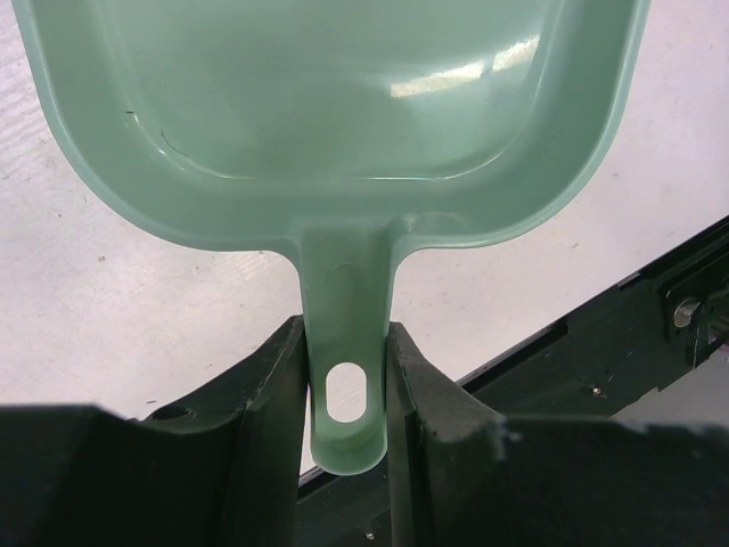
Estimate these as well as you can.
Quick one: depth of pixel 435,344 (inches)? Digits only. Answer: 13.1
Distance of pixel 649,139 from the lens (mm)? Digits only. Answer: 319
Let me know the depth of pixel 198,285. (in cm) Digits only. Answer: 26.0
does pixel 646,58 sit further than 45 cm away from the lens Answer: No.
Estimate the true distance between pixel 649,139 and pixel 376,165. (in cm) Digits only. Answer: 28.5
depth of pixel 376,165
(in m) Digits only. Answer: 0.131
